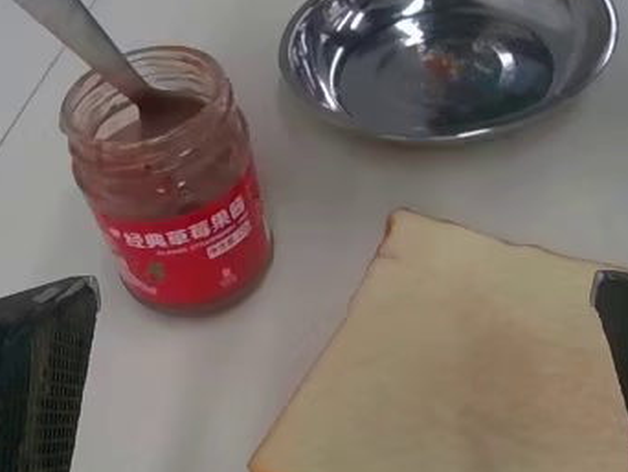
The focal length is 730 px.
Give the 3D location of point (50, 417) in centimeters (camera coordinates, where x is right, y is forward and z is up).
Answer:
(-3.0, 8.0, -2.1)

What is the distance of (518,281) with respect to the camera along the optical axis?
0.24 m

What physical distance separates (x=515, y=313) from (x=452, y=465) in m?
0.06

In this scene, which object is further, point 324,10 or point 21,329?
point 324,10

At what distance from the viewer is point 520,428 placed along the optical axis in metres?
0.20

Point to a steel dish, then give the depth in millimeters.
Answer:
(450, 41), 330 millimeters

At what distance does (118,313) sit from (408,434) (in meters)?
0.12

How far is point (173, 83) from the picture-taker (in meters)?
0.22

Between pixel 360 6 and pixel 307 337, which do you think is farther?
pixel 360 6

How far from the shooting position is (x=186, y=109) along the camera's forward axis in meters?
0.21

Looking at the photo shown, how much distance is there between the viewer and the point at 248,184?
0.23m

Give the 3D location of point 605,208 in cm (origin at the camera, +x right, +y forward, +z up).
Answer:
(10.1, 25.5, 1.0)

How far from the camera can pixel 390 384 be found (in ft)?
0.71

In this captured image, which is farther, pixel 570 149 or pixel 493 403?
pixel 570 149

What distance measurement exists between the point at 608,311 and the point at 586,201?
0.553 ft

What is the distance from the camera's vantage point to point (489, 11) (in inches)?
13.12

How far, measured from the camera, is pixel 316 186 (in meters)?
0.29

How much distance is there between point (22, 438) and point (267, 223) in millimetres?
187
